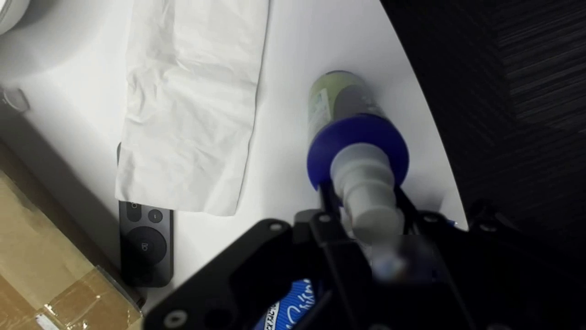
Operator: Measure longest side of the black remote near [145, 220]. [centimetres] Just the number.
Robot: 8.0
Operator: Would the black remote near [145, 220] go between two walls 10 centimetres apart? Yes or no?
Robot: yes
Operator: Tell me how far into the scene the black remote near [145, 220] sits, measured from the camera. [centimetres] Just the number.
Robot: 30.6
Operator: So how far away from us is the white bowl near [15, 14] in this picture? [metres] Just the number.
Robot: 0.245
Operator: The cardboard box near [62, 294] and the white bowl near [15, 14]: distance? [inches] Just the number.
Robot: 8.2
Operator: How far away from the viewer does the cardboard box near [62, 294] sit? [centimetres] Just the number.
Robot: 24.9
